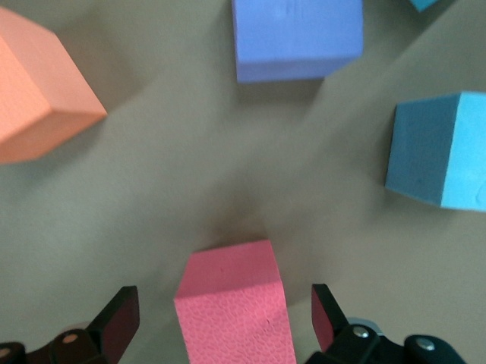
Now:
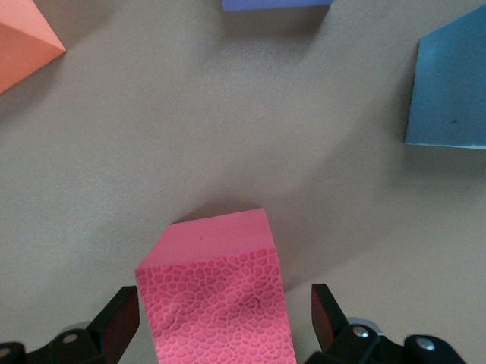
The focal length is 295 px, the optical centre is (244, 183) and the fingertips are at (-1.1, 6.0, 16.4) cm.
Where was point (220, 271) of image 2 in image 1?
[239, 300]
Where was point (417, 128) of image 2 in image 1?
[393, 177]
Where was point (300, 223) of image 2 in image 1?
[299, 251]
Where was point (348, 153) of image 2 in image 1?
[339, 195]
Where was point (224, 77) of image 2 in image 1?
[237, 134]
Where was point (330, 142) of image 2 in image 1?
[324, 186]
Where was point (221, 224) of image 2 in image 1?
[236, 256]
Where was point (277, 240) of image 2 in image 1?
[281, 265]
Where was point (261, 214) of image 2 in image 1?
[268, 247]
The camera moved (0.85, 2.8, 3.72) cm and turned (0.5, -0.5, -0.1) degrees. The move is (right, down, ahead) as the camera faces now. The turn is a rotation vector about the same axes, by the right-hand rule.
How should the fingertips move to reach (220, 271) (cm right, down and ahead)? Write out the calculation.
Same point in image 1: (239, 300)
Lens distortion: small
Corrected for the turn = (239, 300) rotated by (-0.5, 0.5, 0.1) degrees = (241, 303)
Shift in y = 303 - 271 = 32 px
Pixels from centre = 303 - 183 = 120 px
Depth = (focal length × move down - pixels from centre × move ahead) / shift = (295 × 2.8 - 120 × 3.72) / 32 = (826 - 446.4) / 32 = 379.6 / 32 = 11.9 cm
Right of the camera = (x - centre x) × depth / focal length = (220 - 244) × 11.9 / 295 = -1.0 cm
Down from the camera = (y - centre y) × depth / focal length = (271 - 183) × 11.9 / 295 = 3.5 cm
From the fingertips = (right, down, depth) - fingertips = (-1.0, 3.5, 11.9) - (-1.1, 6.0, 16.4) = (0.1, -2.5, -4.5) cm
Between the fingers? no
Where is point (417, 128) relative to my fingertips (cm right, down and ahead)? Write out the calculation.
Same point in image 1: (393, 177)
Lens distortion: small
Corrected for the turn = (393, 177) rotated by (-0.5, 0.5, 0.1) degrees = (396, 180)
Shift in y = 180 - 128 = 52 px
Pixels from centre = 180 - 183 = -3 px
Depth = (focal length × move down - pixels from centre × move ahead) / shift = (295 × 2.8 - (-3) × 3.72) / 52 = (826 - (-11.16)) / 52 = 837.16 / 52 = 16.1 cm
Right of the camera = (x - centre x) × depth / focal length = (417 - 244) × 16.1 / 295 = 9.4 cm
Down from the camera = (y - centre y) × depth / focal length = (128 - 183) × 16.1 / 295 = -3.0 cm
From the fingertips = (right, down, depth) - fingertips = (9.4, -3.0, 16.1) - (-1.1, 6.0, 16.4) = (10.5, -9.0, -0.3) cm
Between the fingers? no
